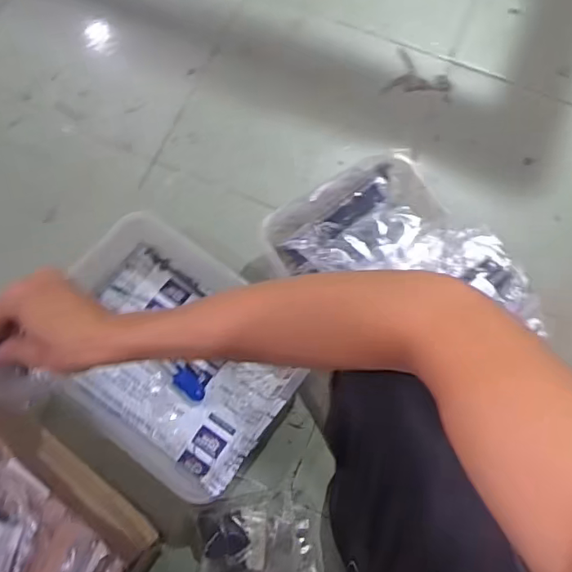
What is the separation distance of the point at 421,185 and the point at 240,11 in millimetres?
476

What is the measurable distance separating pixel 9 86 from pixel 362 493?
809 mm

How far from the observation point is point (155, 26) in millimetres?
854

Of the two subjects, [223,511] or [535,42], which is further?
[535,42]

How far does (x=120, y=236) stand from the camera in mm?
742

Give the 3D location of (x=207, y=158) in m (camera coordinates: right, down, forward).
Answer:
(-0.131, -0.213, 0.855)

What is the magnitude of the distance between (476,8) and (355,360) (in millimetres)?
947

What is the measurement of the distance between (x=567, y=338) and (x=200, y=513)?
585mm

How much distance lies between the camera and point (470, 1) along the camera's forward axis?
1026mm

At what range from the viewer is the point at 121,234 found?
744mm

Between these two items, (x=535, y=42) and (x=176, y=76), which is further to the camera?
(x=535, y=42)

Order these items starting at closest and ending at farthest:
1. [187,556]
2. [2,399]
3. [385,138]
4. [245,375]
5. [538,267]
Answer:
[2,399], [187,556], [245,375], [538,267], [385,138]

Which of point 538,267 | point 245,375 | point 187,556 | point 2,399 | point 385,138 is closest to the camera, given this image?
point 2,399

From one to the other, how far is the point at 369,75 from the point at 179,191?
1.282ft

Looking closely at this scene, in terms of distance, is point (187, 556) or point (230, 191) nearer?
point (187, 556)

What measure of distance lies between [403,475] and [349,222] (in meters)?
0.449

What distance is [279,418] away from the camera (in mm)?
709

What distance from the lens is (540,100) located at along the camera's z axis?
0.909m

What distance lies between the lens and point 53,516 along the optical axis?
0.605m

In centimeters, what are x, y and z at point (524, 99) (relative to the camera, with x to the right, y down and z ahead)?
(40.9, -32.1, 90.6)

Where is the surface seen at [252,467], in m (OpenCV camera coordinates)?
(-0.045, 0.241, 0.679)

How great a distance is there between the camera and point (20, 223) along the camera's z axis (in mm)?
713

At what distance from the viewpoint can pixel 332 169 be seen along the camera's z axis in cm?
86.3
